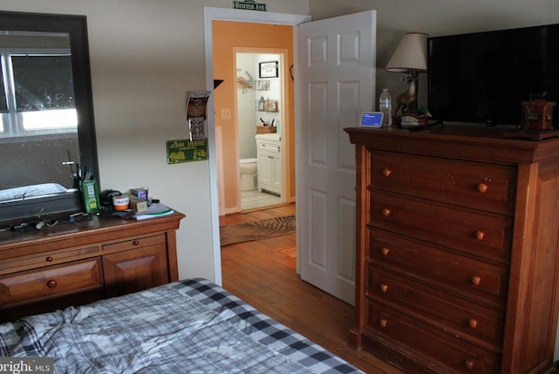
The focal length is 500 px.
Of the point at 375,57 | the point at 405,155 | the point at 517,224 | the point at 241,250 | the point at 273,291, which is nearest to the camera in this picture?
the point at 517,224

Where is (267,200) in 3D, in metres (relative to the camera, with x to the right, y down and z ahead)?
(-0.17, 0.19, 6.99)

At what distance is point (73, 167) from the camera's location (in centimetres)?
302

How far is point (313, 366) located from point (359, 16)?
239cm

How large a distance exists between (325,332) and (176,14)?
232cm

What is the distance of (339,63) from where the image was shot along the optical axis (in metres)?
3.44

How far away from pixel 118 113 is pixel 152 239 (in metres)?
0.86

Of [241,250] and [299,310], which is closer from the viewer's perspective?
[299,310]

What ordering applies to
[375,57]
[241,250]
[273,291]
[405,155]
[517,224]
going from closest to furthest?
[517,224] < [405,155] < [375,57] < [273,291] < [241,250]

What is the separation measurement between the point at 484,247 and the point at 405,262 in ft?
1.56

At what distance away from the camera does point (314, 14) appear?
3822 mm

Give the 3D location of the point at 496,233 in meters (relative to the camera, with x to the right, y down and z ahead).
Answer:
(0.98, 0.21, 2.24)

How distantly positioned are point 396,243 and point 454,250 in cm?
36

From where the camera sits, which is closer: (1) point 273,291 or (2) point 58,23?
(2) point 58,23

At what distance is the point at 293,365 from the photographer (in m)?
1.58

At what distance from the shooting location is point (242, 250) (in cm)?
489

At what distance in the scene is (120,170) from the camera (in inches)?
126

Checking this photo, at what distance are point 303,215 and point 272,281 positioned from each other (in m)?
0.62

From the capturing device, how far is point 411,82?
293 cm

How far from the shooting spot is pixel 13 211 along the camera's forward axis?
283 centimetres

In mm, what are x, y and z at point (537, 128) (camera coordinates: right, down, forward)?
(1106, -252, 2118)

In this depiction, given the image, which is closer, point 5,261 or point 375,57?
point 5,261

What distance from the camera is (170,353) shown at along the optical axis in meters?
1.65
